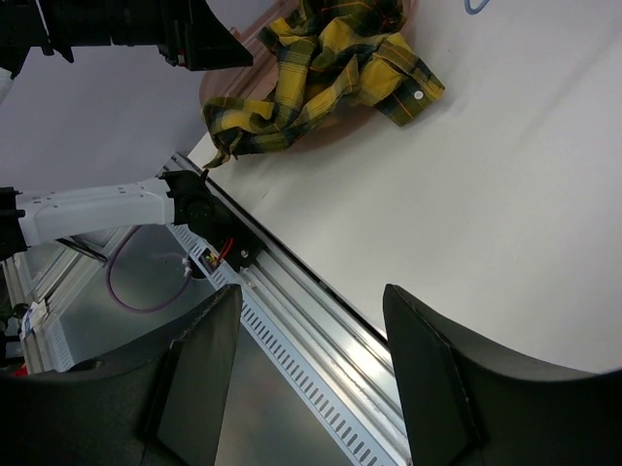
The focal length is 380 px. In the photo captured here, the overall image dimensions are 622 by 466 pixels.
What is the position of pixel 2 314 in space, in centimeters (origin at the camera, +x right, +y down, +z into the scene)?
(-89.0, 21.9, 107.1)

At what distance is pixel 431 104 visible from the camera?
0.603m

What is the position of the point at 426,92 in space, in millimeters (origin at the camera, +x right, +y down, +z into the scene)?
(162, -211, 552)

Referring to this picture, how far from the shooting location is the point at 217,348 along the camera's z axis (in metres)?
0.112

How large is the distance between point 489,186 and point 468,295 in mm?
151

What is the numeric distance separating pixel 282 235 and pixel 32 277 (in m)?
0.784

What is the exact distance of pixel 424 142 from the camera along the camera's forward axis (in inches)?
22.92

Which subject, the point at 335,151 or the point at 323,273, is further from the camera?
the point at 335,151

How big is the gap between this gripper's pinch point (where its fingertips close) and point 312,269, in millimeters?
443

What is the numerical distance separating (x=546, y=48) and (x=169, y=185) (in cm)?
59.8

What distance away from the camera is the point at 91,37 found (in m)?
0.391

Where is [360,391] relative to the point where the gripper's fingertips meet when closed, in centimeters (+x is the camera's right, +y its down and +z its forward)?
(5.9, 17.8, 33.5)

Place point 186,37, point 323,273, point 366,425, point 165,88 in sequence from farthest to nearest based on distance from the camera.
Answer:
point 165,88 > point 323,273 > point 366,425 > point 186,37

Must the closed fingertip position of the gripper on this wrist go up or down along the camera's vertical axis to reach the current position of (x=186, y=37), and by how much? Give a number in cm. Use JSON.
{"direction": "up", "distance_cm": 24.0}

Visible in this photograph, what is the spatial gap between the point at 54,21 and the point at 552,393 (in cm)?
49.1

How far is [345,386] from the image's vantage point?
49.5cm

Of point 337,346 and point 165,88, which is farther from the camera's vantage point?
point 165,88

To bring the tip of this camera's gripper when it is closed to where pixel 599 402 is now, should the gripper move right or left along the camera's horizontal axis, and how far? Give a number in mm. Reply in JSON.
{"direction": "right", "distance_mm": 33}

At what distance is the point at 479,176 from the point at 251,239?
0.376 meters

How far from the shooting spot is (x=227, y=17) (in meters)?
0.783

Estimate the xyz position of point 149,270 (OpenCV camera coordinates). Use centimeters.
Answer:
(-34.0, 6.8, 77.8)

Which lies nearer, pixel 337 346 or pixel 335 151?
pixel 337 346

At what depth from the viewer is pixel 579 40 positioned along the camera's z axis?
526 mm

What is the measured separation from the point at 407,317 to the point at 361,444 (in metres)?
0.418

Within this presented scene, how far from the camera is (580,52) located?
0.518 m

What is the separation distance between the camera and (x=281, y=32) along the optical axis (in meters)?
0.595

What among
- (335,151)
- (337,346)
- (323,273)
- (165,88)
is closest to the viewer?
(337,346)
